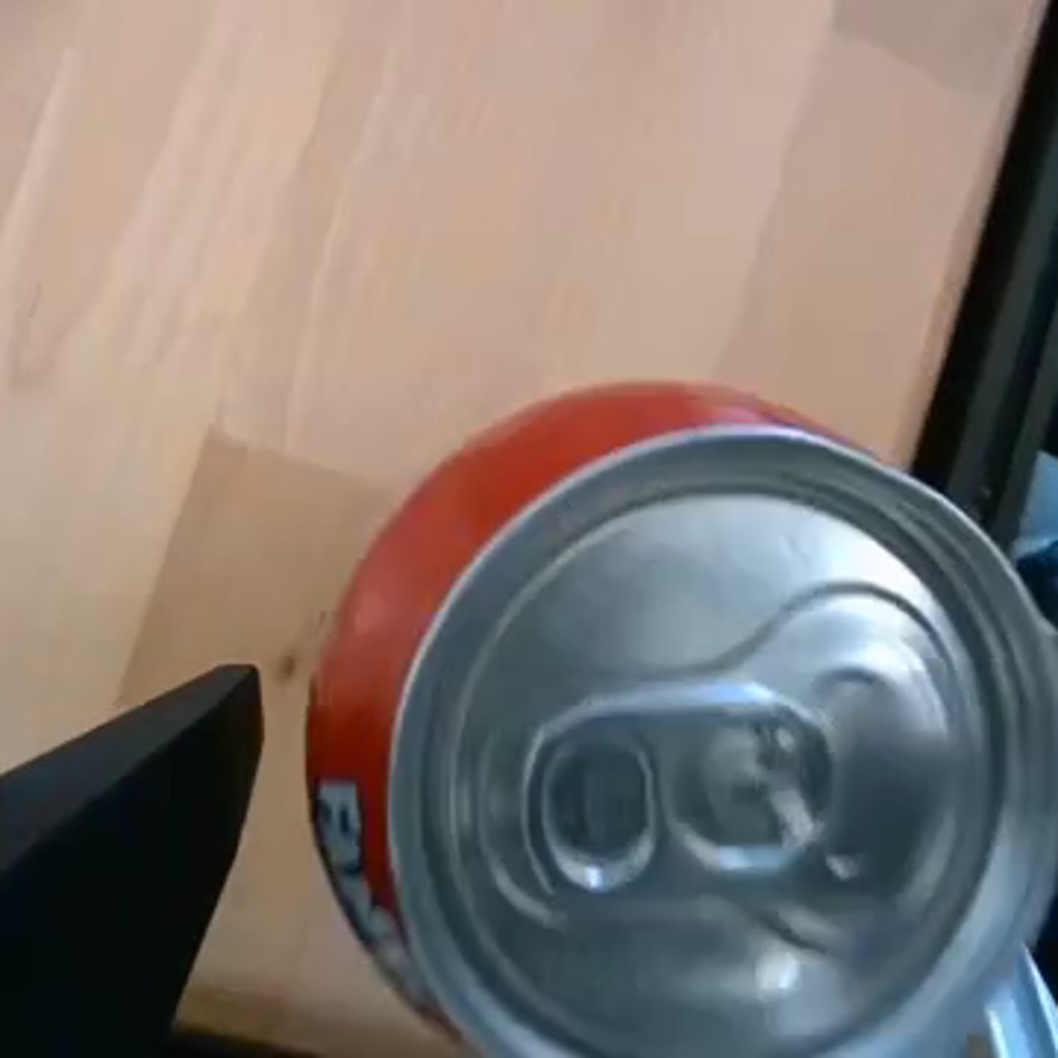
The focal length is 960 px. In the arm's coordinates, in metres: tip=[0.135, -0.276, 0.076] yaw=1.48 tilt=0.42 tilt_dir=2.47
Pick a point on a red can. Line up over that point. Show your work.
Red can: at (689, 794)
Spot straight below the gripper: (593, 705)
Error right in the picture ≈ -0.003 m
Error up in the picture ≈ -0.001 m
Picture right, in the arm's axes = (cos(yaw), sin(yaw)) = (cos(1.48), sin(1.48)) = (0.091, 0.996)
Picture up, in the arm's axes = (-sin(yaw), cos(yaw)) = (-0.996, 0.091)
Move = error right · picture right + error up · picture up = -0.003 · (0.091, 0.996) + (-0.001) · (-0.996, 0.091) = (0.001, -0.003) m
Goal = tip + move = (0.135, -0.276) + (0.001, -0.003) = (0.136, -0.279) m
Length of the move = √(0.001² + (-0.003)²) = 0.003 m
Already lined up (within 0.02 m)? 0.003 < 0.02, so yes
